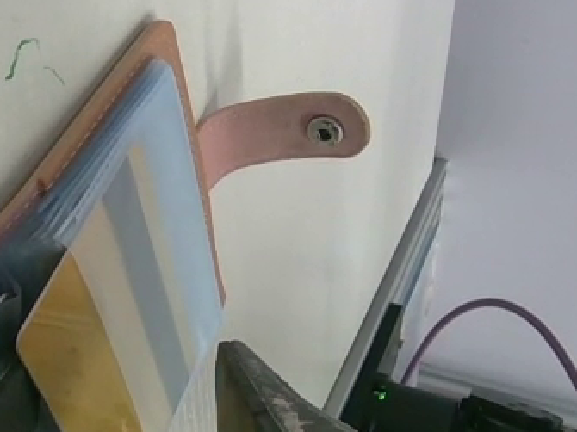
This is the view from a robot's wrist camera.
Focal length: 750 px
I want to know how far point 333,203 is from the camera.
The camera sees point 333,203 at a depth of 366 mm.
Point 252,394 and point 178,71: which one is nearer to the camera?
In the depth comparison of point 252,394 and point 178,71, the closer one is point 252,394.
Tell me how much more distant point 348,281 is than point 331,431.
Point 348,281 is farther from the camera than point 331,431 by 344 mm.
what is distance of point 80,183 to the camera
Along the camera's viewing axis, point 80,183 is 140 mm out.
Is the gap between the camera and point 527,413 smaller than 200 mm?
no
